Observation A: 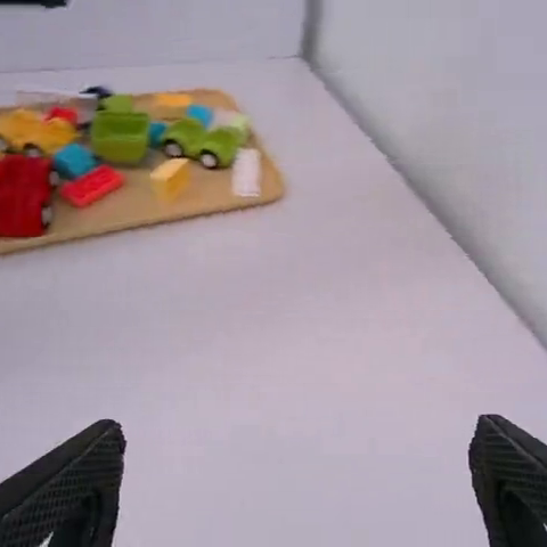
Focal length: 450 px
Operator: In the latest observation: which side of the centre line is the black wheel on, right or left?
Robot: Left.
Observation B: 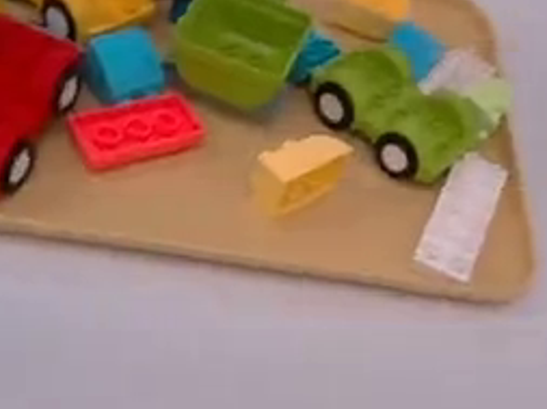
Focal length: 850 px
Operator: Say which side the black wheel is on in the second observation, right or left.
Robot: Right.
